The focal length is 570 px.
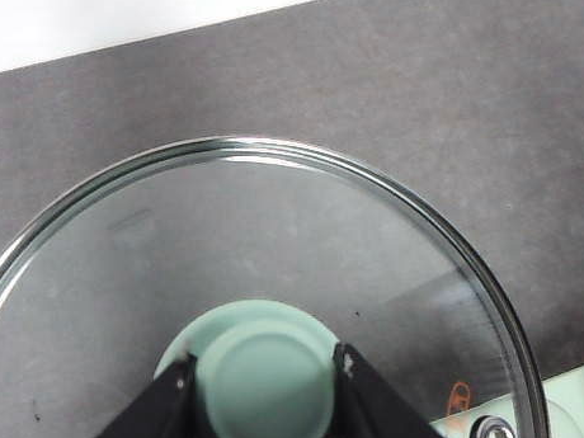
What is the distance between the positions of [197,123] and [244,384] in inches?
15.47

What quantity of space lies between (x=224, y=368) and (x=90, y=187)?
0.077m

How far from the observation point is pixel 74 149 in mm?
457

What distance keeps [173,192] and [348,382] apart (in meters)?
0.088

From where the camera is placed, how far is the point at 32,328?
153 mm

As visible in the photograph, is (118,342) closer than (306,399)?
No

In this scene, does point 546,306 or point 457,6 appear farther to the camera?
point 457,6

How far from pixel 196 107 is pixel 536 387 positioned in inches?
15.21

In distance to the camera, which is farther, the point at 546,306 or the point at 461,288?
the point at 546,306

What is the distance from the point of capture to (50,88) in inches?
18.83

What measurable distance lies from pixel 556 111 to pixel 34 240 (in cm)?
48.0

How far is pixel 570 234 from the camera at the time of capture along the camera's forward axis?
0.467 m

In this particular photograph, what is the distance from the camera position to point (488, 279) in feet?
0.542

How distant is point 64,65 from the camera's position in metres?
0.490

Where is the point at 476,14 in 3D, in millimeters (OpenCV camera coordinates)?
(172, -191, 555)

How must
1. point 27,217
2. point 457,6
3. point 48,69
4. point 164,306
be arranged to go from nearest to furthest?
point 164,306 → point 27,217 → point 48,69 → point 457,6

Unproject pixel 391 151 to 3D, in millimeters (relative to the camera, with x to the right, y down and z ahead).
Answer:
(83, -56, 484)

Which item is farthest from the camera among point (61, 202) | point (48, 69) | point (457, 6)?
point (457, 6)

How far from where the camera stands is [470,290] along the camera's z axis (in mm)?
164

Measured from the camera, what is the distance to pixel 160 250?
173 millimetres

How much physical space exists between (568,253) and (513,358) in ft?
1.116

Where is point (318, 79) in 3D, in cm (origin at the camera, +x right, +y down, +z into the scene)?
(2.3, -12.2, 50.8)

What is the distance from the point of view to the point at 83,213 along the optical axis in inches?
6.25
